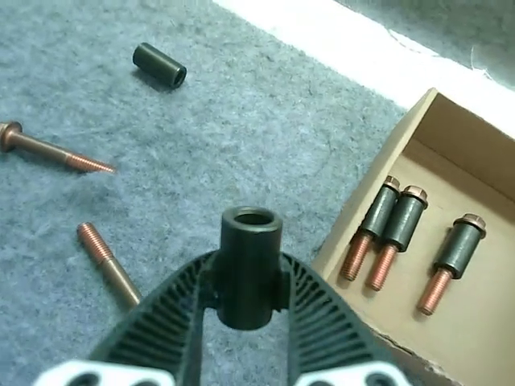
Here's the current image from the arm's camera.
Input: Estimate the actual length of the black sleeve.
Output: 3.9 cm.
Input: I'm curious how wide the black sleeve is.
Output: Just about 2.1 cm.
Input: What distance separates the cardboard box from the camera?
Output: I'd estimate 25.2 cm.
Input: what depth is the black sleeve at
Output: Somewhere near 10.8 cm.
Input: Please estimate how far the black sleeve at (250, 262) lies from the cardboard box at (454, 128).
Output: Around 20.7 cm.
